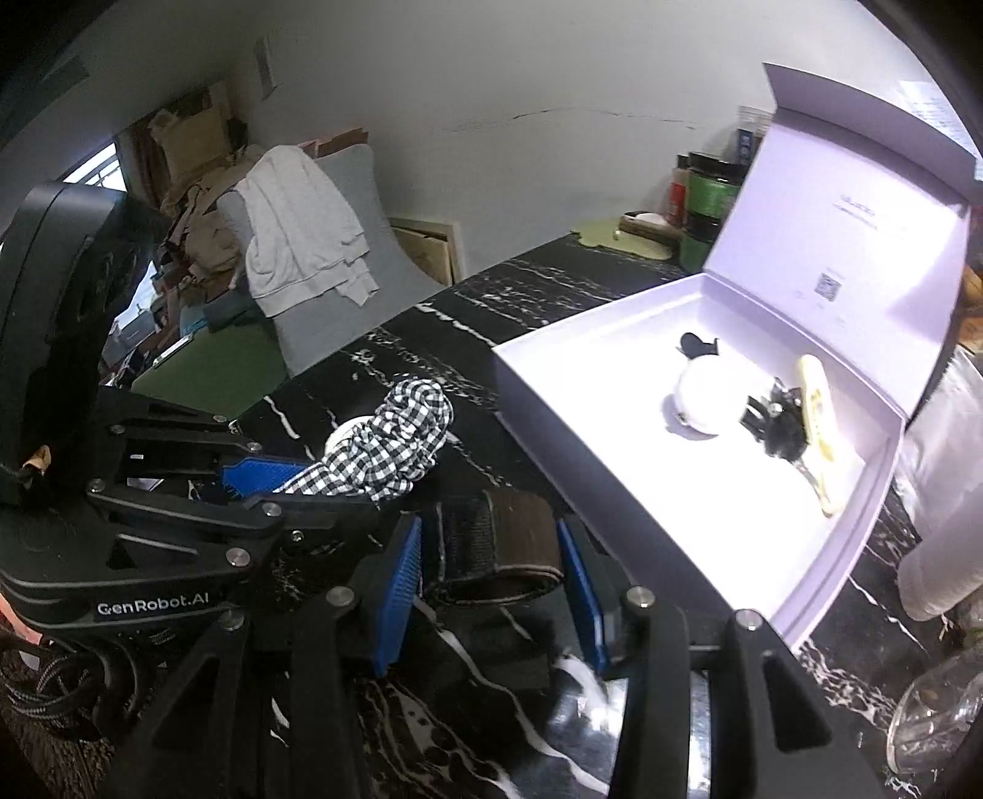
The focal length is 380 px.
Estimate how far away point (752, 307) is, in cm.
24.9
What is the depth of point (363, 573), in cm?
8.6
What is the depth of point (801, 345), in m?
0.217
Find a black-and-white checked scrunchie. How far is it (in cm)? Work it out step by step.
Position in the image: (391, 450)
Edges: (353, 431), (407, 492)
Apparent span = √((407 − 353)² + (492 − 431)²) = 81 px
Actual span ≈ 3.3 cm
Depth = focal length × actual span ÷ apparent span = 380 × 3.3 ÷ 81 = 15.5 cm
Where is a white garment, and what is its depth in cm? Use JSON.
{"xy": [308, 245], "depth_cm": 76.5}
